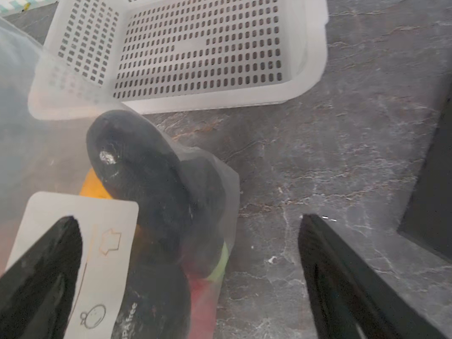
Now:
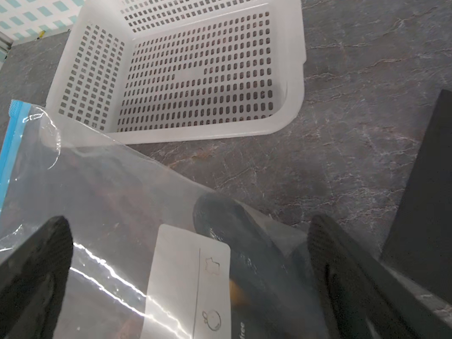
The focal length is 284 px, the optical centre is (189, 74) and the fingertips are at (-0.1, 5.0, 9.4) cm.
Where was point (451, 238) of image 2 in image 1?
out of view
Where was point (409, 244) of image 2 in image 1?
[430, 216]
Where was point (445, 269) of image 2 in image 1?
out of view
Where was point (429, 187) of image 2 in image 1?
out of view
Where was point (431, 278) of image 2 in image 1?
out of view
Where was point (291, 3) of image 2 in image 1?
out of view
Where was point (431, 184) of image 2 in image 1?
out of view
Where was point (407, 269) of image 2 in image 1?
[428, 240]
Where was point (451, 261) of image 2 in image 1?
out of view
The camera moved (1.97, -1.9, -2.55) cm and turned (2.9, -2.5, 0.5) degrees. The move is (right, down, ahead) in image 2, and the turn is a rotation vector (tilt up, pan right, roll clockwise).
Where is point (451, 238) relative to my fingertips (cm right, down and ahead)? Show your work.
Same point in image 1: out of view, so can't triangulate
Estimated depth ~ 22.2 cm
Right of the camera ~ 20.5 cm
Down from the camera ~ 12.1 cm
Offset = (right, down, depth) - fingertips = (20.5, 12.1, 22.2) - (-0.1, 5.0, 9.4) = (20.6, 7.1, 12.8) cm
Is that point where the fingertips would close? no
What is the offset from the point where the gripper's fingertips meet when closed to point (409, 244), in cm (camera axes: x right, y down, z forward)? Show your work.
Same point in image 1: (430, 216)
Lens distortion: small
Without the rotation = (430, 216) rotated by (-2.9, 2.5, -0.5) degrees = (461, 238)
Disparity in x = 461 - 409 = 52 px
Pixels from centre = 461 - 189 = 272 px
Depth = (focal length * move right - pixels from centre * move ahead) / disparity = (284 * 1.97 - 272 * (-2.55)) / 52 = (559.48 - (-693.6)) / 52 = 1253.08 / 52 = 24.1 cm
Right of the camera ~ 18.7 cm
Down from the camera ~ 13.6 cm
Offset = (right, down, depth) - fingertips = (18.7, 13.6, 24.1) - (-0.1, 5.0, 9.4) = (18.8, 8.6, 14.7) cm
Is that point where the fingertips would close? no
